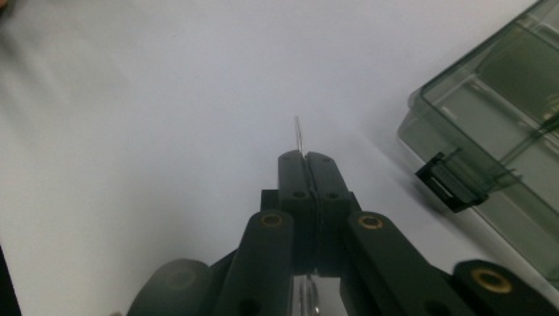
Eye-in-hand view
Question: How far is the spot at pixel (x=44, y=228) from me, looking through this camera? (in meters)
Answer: 0.169 m, roughly.

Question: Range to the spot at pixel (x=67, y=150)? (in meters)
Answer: I'd say 0.185 m.

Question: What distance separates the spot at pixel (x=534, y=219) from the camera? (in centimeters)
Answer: Approximately 11.0 cm.

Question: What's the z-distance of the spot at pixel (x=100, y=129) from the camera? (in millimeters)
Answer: Its depth is about 188 mm.

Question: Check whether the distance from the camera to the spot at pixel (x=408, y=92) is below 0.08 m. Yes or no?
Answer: No.

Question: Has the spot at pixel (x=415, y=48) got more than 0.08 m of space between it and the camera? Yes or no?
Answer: Yes.

